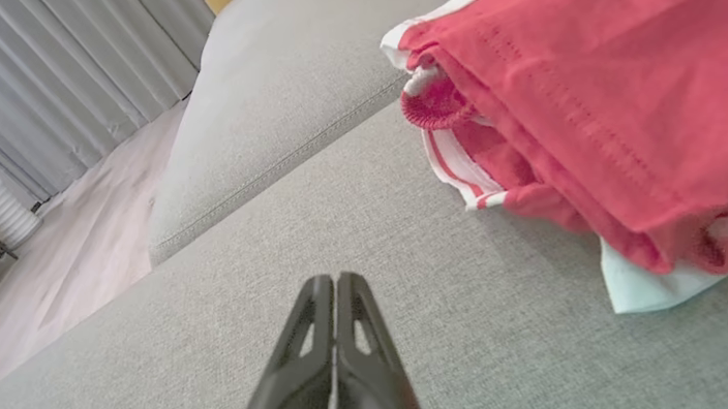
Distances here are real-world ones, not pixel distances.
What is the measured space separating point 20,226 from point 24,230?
34mm

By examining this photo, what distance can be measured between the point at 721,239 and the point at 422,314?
4.16 inches

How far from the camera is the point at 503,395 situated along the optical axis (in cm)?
17.0

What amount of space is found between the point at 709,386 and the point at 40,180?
420.7cm

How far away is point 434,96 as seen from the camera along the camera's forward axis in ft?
0.794

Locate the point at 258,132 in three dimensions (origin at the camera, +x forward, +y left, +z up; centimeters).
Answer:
(64.5, 13.4, 9.0)

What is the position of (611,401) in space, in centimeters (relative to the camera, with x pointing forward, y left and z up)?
(15.3, -7.4, -5.9)

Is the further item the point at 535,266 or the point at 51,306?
the point at 51,306

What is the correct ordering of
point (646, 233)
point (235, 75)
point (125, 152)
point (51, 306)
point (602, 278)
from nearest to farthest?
point (646, 233) < point (602, 278) < point (235, 75) < point (51, 306) < point (125, 152)

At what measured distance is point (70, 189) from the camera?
3.367 metres

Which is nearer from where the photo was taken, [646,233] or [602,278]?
[646,233]

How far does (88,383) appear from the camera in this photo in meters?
0.323

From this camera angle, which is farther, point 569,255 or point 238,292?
point 238,292

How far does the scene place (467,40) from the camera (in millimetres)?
182

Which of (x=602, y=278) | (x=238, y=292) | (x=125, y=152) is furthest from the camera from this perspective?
(x=125, y=152)

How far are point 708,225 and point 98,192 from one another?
3.077 m

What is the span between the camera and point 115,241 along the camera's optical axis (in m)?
1.935

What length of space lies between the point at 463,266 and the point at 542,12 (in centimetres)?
10.2

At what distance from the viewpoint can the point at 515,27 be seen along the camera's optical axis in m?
0.183

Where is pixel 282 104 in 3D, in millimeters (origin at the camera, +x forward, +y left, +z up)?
(658, 104, 126)

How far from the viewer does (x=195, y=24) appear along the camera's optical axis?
3.348 meters

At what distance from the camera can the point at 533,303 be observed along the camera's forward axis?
19.1 centimetres

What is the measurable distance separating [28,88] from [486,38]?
3935mm
